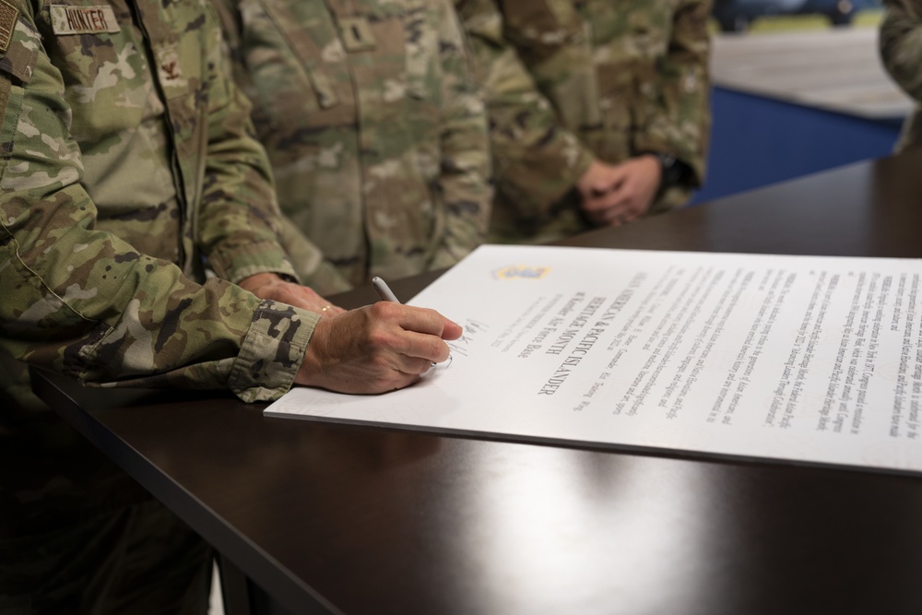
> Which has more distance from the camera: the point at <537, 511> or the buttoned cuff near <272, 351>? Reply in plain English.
Of the buttoned cuff near <272, 351> and the point at <537, 511>, the more distant from the viewpoint is the buttoned cuff near <272, 351>.
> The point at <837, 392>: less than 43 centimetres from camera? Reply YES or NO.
NO
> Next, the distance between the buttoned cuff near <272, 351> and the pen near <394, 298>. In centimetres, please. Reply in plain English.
A straight line from the buttoned cuff near <272, 351> to the pen near <394, 298> would be 11.1 centimetres long.
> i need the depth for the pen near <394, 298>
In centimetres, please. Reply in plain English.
The depth at the pen near <394, 298> is 116.8 centimetres.
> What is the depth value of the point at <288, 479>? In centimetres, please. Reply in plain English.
The camera is separated from the point at <288, 479> by 100.7 centimetres.
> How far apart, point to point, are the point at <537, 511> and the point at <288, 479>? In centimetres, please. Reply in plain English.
Measured in 3D, the distance from the point at <537, 511> to the point at <288, 479> is 18.8 centimetres.
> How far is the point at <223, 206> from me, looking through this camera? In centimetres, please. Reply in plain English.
The point at <223, 206> sits 147.0 centimetres from the camera.
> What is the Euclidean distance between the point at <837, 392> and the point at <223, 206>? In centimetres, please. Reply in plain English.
Measured in 3D, the distance from the point at <837, 392> to the point at <223, 206> is 70.4 centimetres.
